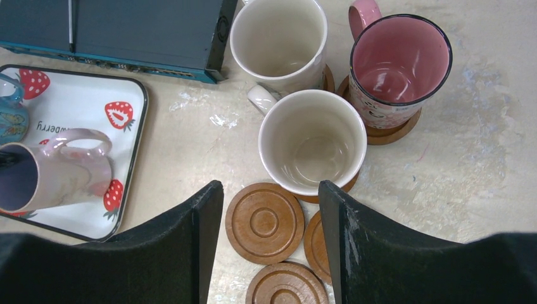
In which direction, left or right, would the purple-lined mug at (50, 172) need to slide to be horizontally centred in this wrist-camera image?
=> Right.
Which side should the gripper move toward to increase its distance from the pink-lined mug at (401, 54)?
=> Left.
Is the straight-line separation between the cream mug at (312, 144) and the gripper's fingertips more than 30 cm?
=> No.
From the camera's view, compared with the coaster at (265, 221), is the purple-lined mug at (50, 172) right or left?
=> Left.
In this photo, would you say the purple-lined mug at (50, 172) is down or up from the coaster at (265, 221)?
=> Up.
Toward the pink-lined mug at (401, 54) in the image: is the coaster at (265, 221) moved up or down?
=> Up.
